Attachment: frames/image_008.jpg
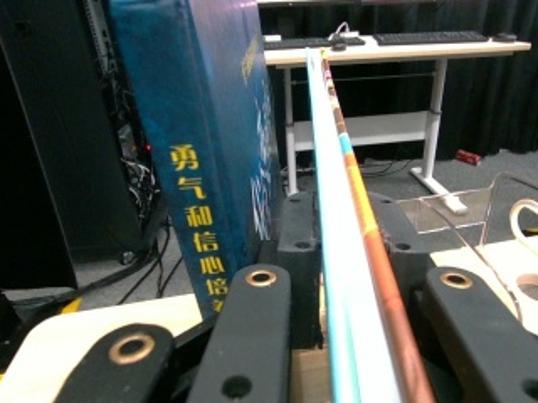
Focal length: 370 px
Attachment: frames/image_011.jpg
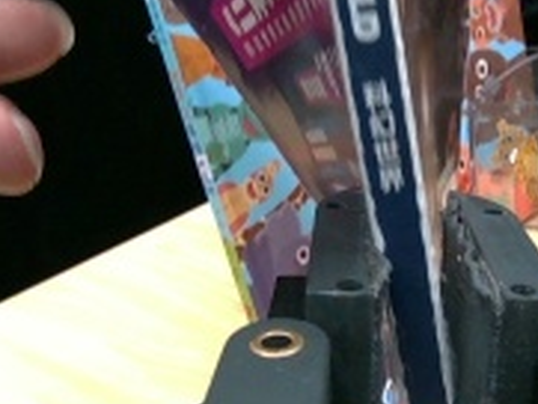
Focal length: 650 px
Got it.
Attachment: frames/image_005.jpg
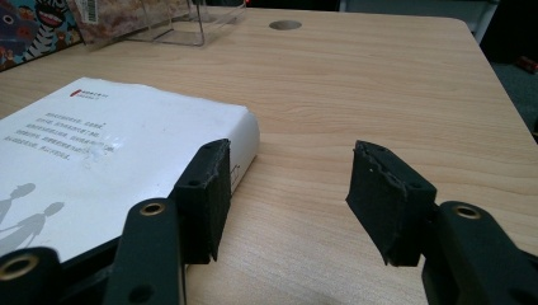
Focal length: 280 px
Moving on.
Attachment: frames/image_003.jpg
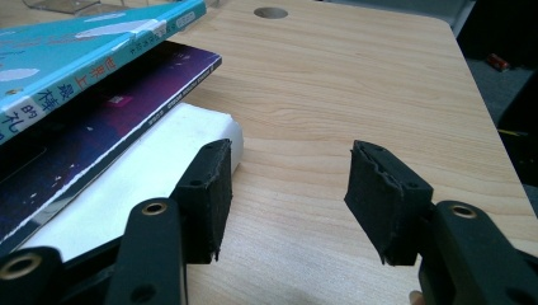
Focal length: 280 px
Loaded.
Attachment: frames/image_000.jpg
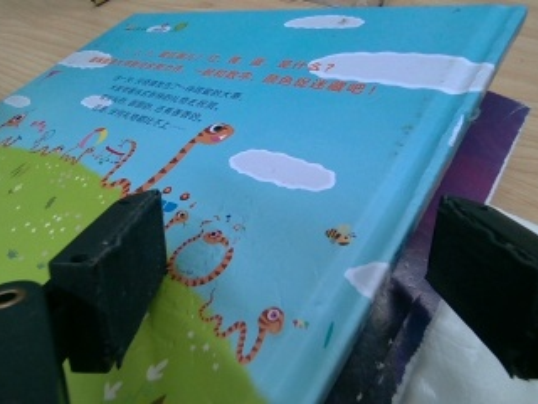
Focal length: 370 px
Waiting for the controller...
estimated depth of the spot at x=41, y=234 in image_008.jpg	112.7 cm
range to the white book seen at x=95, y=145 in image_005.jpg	14.9 cm
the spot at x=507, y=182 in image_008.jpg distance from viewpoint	32.9 cm
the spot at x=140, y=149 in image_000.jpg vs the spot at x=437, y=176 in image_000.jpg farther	the spot at x=140, y=149 in image_000.jpg
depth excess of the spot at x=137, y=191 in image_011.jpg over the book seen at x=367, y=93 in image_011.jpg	133.1 cm
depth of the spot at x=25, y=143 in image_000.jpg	18.2 cm
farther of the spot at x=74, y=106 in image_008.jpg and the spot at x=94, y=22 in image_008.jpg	the spot at x=94, y=22 in image_008.jpg
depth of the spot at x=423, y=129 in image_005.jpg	21.3 cm
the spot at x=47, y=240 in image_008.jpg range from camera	113.7 cm
